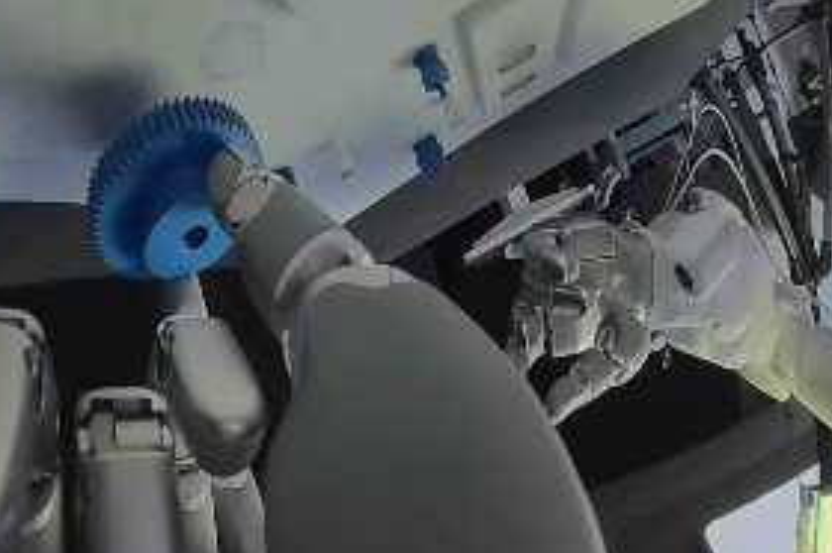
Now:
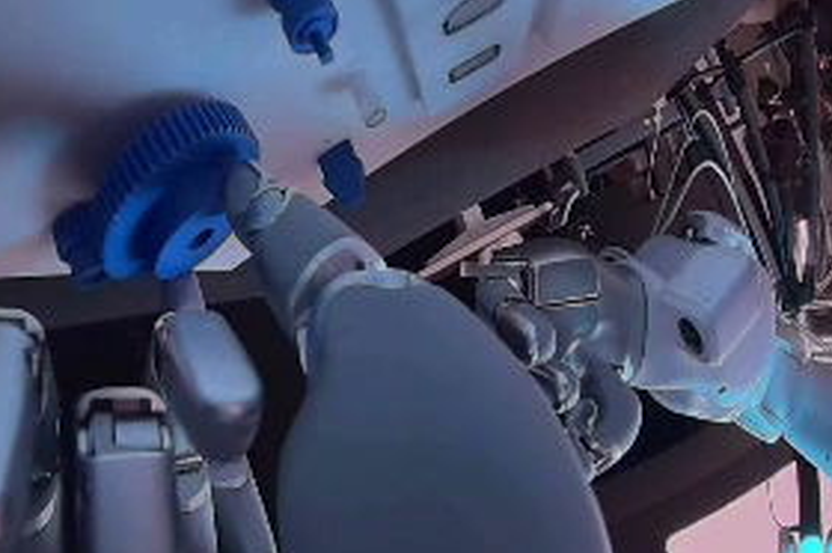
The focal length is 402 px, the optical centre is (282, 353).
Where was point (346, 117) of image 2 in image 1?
[436, 120]
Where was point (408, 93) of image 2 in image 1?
[475, 105]
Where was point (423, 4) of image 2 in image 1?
[489, 59]
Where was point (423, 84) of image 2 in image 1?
[485, 99]
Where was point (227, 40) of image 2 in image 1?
[387, 80]
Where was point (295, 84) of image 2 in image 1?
[413, 102]
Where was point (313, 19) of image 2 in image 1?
[437, 75]
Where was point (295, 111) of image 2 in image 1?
[403, 117]
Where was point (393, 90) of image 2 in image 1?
[468, 104]
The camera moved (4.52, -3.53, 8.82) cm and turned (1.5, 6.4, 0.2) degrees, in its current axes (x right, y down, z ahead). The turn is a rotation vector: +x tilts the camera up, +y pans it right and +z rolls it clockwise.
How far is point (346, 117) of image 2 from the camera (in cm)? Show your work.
In image 1: (436, 120)
Lens distortion: too large to triangulate
Estimated depth ≈ 15.9 cm
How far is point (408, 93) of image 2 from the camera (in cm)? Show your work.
In image 1: (475, 105)
Lens distortion: too large to triangulate
Estimated depth ≈ 15.7 cm
